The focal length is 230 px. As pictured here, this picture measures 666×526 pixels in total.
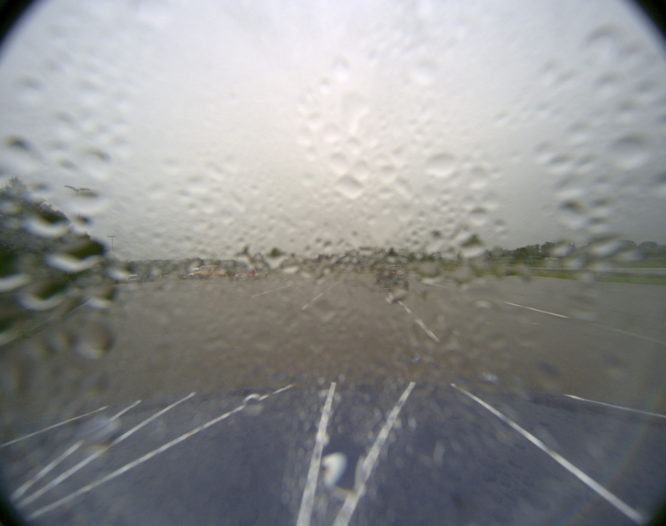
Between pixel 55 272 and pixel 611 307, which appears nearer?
pixel 611 307

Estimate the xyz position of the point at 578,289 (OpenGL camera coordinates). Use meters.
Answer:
(11.47, -1.12, -10.98)

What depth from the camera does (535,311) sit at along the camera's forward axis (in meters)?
7.28

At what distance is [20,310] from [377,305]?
1006 centimetres

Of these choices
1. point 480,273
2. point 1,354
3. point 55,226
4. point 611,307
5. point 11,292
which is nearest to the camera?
point 1,354

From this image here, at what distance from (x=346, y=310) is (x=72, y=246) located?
2264 cm

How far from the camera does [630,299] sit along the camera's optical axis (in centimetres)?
846

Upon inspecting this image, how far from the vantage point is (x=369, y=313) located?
7.79 m

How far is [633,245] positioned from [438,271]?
83811mm

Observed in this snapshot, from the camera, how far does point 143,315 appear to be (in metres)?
8.47

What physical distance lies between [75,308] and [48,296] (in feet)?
17.2

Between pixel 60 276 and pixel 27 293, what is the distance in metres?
5.89

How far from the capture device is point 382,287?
17123 millimetres

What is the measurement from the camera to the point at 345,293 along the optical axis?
43.5 ft

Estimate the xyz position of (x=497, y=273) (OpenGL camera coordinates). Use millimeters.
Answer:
(16314, -755, -23410)

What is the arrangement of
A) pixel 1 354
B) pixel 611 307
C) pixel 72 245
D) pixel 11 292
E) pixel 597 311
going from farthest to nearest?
1. pixel 72 245
2. pixel 11 292
3. pixel 611 307
4. pixel 597 311
5. pixel 1 354

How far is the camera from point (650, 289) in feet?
33.2

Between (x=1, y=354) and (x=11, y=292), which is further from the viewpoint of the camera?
(x=11, y=292)

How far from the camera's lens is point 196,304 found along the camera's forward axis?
1078cm

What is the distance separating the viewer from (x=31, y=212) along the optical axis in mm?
12213

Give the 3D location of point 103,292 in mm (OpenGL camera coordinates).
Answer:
(-17540, -2036, -17767)

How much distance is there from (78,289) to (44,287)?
780 centimetres

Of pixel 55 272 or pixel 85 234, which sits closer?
pixel 55 272
